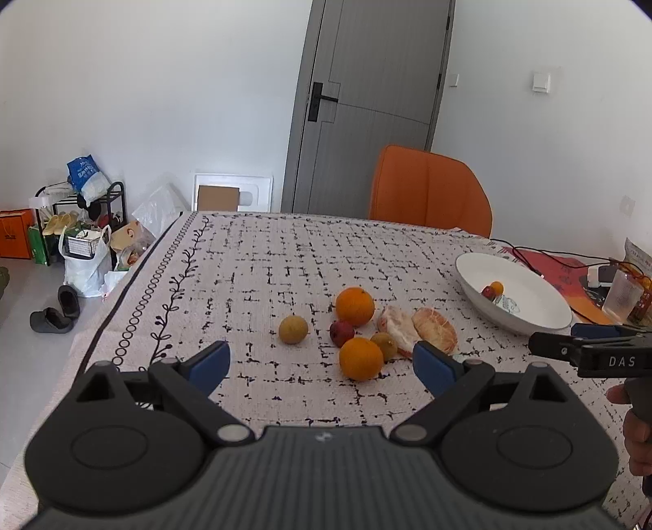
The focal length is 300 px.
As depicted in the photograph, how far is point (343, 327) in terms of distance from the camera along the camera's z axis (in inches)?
10.94

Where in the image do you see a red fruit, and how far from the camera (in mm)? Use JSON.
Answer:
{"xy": [341, 332], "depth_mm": 275}

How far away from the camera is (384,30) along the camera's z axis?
1.32m

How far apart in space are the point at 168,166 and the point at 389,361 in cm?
171.9

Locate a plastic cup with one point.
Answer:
[621, 293]

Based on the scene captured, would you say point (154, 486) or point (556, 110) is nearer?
point (154, 486)

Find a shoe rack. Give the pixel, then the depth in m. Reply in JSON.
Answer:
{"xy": [124, 201], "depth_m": 1.528}

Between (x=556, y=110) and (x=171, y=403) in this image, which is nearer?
(x=171, y=403)

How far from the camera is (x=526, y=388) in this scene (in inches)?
2.75

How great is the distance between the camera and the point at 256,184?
1.66 meters

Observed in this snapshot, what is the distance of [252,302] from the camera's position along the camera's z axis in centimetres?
31.0

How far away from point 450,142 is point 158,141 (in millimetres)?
1673

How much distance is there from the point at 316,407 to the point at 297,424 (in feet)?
0.07

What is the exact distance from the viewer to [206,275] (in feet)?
1.12

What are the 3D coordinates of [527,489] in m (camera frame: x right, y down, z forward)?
(0.037, 0.040, 0.036)

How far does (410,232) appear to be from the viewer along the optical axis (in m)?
0.60

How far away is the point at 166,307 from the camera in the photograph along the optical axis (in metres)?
0.28

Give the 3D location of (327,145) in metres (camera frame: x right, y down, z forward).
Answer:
(0.019, -0.731, 1.633)

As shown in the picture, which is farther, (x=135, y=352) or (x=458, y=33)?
(x=458, y=33)

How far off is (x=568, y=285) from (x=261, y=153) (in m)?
1.57
